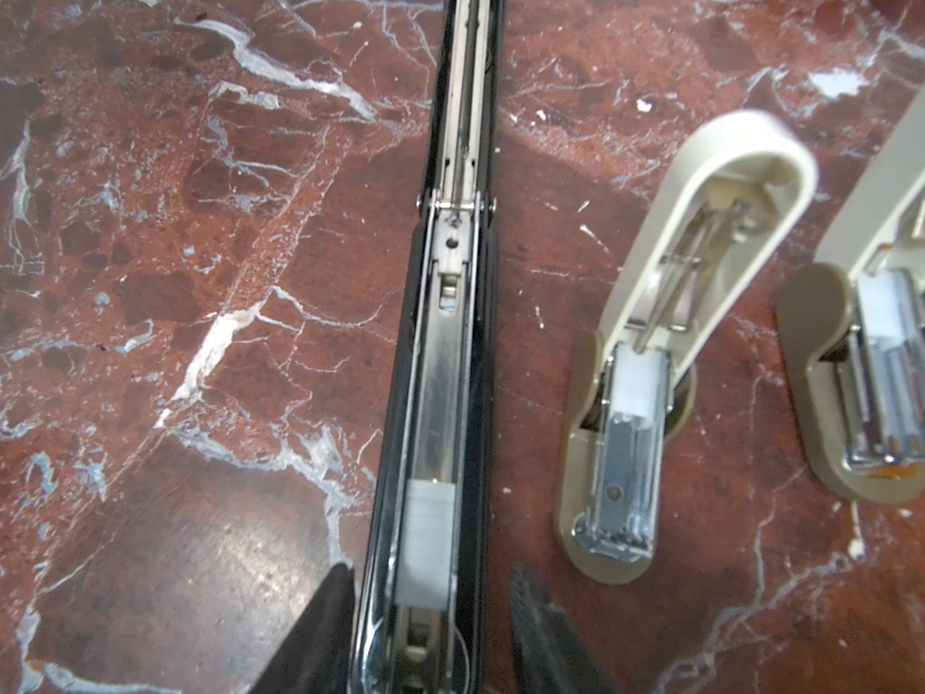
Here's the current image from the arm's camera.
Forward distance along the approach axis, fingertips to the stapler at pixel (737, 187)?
~2.1 cm
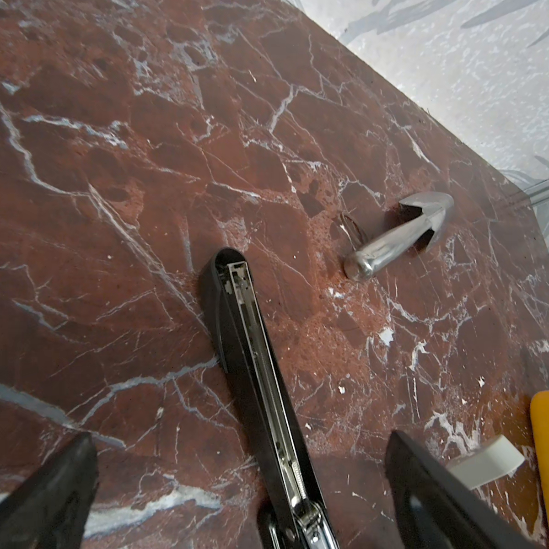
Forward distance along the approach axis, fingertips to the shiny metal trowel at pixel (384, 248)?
~18.4 cm
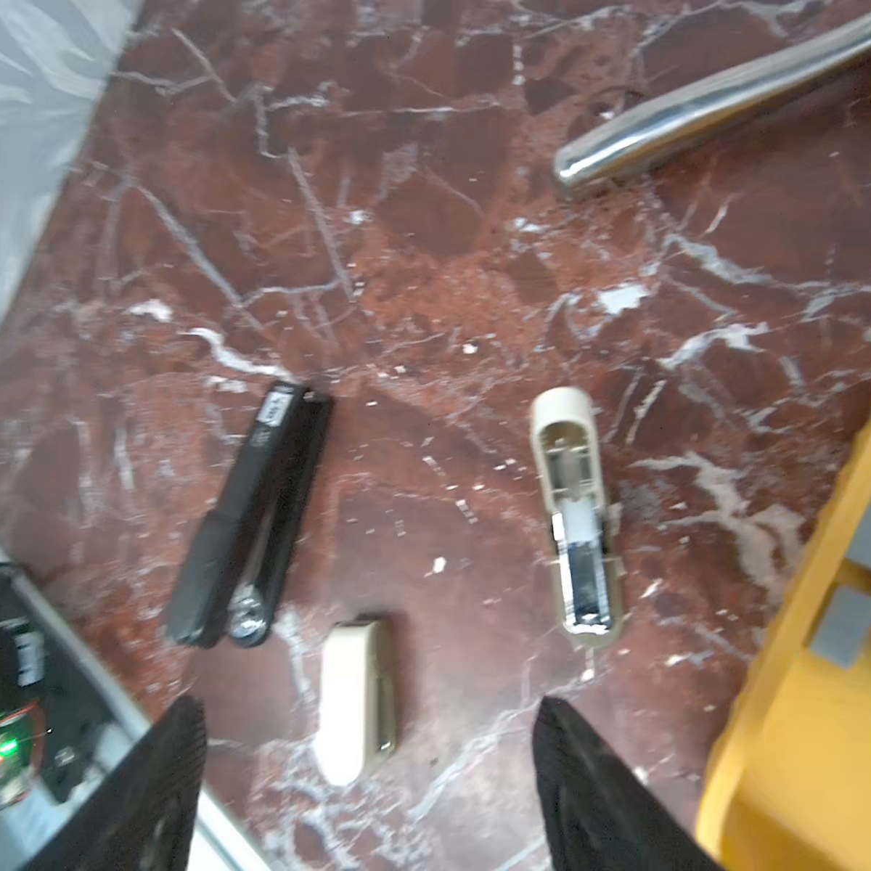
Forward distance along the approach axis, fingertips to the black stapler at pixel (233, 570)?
~14.3 cm
